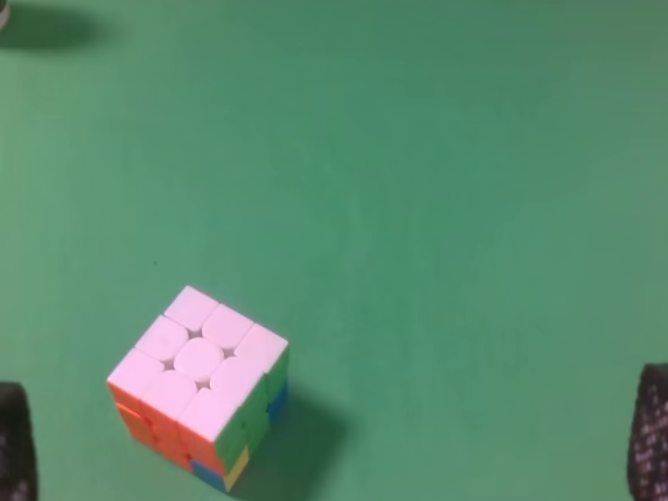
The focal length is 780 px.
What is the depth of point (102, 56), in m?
0.551
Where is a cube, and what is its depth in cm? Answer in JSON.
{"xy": [200, 387], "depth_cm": 33.2}
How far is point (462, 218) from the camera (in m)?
0.464
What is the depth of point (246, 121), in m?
0.512
